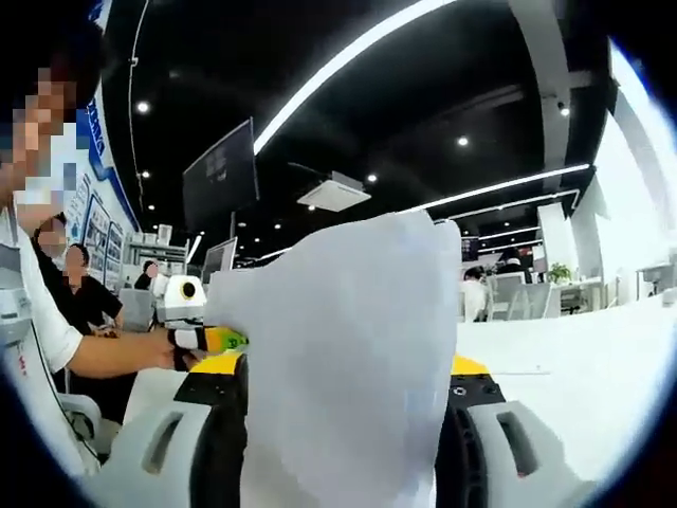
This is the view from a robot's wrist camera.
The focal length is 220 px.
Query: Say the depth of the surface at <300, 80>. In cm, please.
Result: 173
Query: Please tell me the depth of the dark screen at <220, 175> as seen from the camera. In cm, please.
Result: 80
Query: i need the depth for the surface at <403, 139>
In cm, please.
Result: 268
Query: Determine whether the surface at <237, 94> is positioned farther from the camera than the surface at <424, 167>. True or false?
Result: false
